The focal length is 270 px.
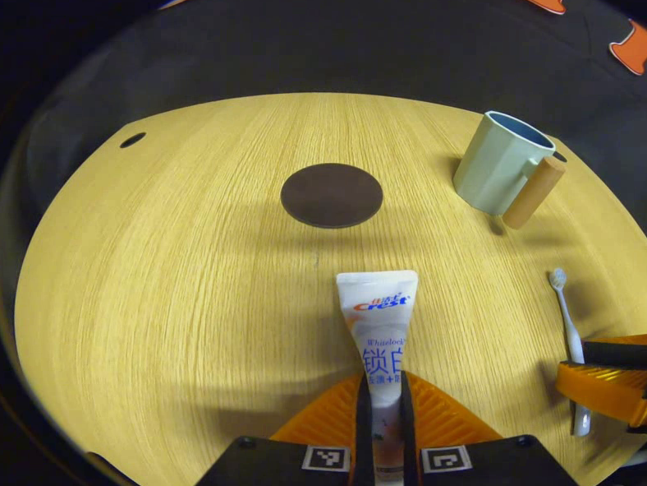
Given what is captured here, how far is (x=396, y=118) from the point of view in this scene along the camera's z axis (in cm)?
37.6

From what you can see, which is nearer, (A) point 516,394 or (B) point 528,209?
(A) point 516,394

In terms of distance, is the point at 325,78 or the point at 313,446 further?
the point at 325,78

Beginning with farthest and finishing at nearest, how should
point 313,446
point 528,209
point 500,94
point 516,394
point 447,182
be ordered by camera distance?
point 500,94
point 447,182
point 528,209
point 516,394
point 313,446

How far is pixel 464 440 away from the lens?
0.193 feet

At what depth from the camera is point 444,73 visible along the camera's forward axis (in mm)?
387

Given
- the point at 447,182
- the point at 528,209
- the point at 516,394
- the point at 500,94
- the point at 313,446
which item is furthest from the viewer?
the point at 500,94

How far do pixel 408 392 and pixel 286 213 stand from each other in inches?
7.15

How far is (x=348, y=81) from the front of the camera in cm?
43.3

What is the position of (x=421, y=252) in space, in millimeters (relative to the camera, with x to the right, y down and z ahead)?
(79, 8, 202)

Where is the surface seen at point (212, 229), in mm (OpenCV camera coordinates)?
(-99, -15, 218)

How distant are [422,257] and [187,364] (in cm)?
19.9

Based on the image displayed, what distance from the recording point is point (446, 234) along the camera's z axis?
0.21 metres

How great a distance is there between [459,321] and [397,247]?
0.08m

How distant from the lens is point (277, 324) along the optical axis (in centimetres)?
16.4

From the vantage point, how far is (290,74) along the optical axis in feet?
1.34

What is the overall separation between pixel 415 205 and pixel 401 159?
0.09 m

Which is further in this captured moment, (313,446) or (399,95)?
(399,95)

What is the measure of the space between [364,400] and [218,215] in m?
0.20

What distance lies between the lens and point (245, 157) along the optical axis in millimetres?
287

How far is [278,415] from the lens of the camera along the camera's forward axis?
124mm

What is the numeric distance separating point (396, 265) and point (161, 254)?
0.665ft

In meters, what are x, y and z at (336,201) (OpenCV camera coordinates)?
(0.011, -0.043, 0.236)
